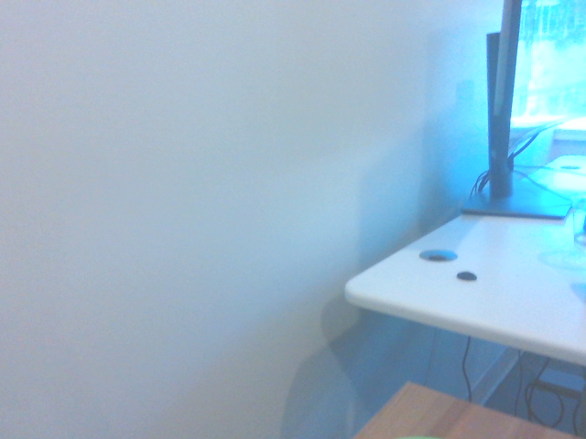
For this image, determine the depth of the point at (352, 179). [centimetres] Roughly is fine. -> 95 cm
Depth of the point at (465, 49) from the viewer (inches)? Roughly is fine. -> 47 in
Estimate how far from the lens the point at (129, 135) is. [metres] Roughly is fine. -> 0.59 m
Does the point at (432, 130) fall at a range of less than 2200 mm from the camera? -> yep
